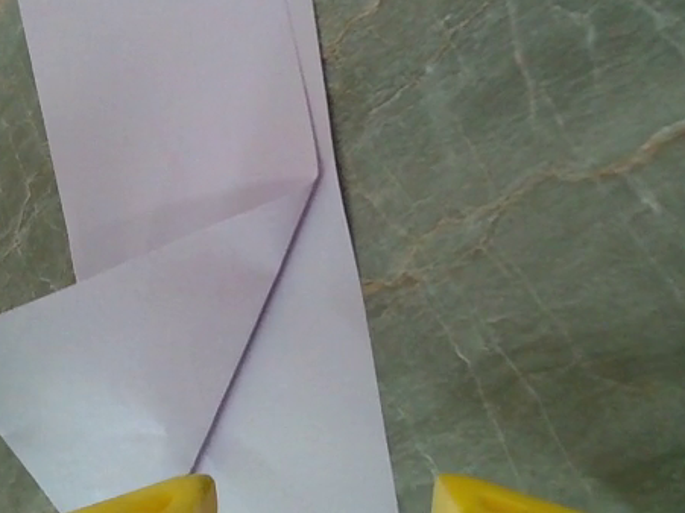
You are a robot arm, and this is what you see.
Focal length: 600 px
Measured from the camera, the paper @ column 196, row 211 is 15.9 centimetres away.
Measured from the camera, the spot at column 524, row 72 is 11.2 centimetres away.
Measured from the camera, the spot at column 50, row 144 is 19.7 centimetres away.
Measured from the camera, the spot at column 427, row 220 is 12.3 centimetres away.
Measured from the camera, the spot at column 542, row 351 is 11.0 centimetres away.
Measured from the camera, the spot at column 90, row 223 is 18.5 centimetres away.
In camera coordinates, the spot at column 49, row 363 has a depth of 19.6 centimetres.
